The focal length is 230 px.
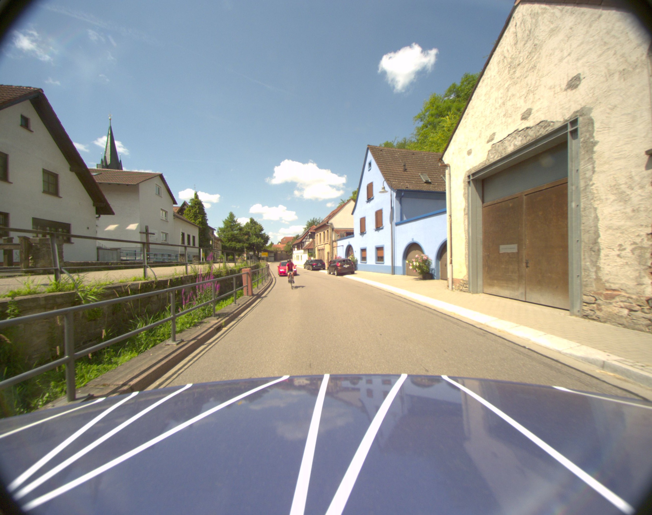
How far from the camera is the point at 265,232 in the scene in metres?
79.2

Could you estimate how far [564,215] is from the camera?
212 inches

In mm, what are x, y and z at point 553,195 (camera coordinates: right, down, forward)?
(5509, -1574, 5590)

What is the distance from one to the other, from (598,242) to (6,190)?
2103 cm

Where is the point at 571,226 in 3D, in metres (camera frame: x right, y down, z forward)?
(5.25, -0.71, 4.92)

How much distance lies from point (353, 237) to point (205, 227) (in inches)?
1208

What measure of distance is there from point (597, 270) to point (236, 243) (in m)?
69.9

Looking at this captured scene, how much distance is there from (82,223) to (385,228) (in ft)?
67.7

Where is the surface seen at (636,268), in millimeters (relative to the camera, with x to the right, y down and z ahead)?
(5239, 150, 3886)

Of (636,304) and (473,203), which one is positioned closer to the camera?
(636,304)

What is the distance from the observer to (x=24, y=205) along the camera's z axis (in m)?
11.2

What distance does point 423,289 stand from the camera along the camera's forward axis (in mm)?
10596

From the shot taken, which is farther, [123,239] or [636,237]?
[123,239]

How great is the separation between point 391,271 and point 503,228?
35.1ft

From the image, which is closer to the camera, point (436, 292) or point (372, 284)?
point (436, 292)

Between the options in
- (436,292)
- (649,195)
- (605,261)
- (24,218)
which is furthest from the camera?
(24,218)

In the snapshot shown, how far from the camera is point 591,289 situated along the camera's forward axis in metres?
4.55

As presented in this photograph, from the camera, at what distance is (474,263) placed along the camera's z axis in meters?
7.93

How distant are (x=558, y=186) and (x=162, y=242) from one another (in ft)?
108

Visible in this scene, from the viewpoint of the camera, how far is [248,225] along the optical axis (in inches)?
2997

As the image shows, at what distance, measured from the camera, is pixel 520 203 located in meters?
6.47

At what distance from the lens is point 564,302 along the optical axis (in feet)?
17.6

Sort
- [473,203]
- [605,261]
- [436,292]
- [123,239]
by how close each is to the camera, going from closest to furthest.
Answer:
[605,261], [473,203], [436,292], [123,239]
